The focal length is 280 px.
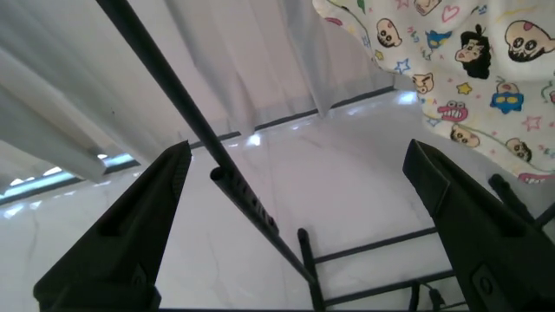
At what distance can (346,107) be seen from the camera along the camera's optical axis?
137.0 centimetres

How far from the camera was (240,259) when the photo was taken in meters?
1.095

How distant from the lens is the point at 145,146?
1394mm

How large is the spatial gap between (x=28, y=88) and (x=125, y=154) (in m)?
0.511

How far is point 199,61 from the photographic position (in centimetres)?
112.4

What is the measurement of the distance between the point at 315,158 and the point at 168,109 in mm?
712

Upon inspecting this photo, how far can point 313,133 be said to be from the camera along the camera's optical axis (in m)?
1.344

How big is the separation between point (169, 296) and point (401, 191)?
98.3 cm

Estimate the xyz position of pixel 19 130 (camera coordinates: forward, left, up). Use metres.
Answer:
(1.183, 1.094, 0.111)

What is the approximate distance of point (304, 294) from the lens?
954 mm

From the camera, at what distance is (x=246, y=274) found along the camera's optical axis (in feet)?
3.458

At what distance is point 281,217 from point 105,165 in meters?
1.061

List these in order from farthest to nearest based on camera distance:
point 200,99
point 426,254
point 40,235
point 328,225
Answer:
point 40,235 > point 200,99 > point 328,225 > point 426,254

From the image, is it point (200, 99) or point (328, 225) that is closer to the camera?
point (328, 225)

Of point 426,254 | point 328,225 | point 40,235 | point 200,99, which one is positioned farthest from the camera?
point 40,235

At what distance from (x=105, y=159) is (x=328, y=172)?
121.0cm

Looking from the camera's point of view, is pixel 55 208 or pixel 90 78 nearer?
pixel 90 78

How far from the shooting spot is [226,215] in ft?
4.020

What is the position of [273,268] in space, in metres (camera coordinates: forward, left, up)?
(1.037, 0.008, -0.414)

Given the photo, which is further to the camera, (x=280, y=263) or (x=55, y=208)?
(x=55, y=208)

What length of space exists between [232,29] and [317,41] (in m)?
0.349

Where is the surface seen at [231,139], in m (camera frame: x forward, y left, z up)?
(1.461, 0.231, 0.085)

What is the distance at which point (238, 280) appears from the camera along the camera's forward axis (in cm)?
105.0
